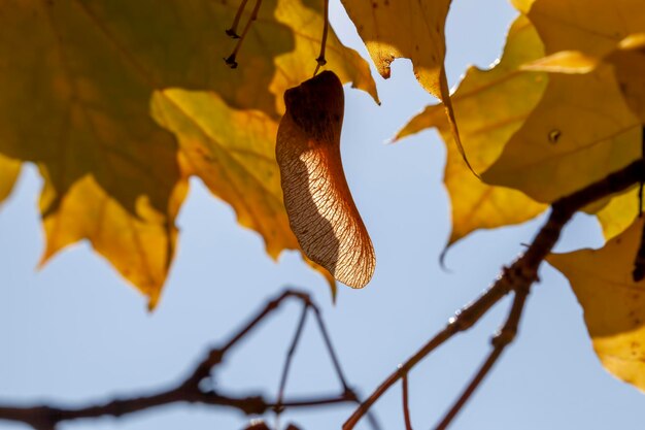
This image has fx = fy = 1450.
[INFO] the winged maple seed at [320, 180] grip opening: 0.012 m
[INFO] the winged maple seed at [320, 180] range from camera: 0.274 m
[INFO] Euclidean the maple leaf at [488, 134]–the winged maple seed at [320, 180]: 0.093 m
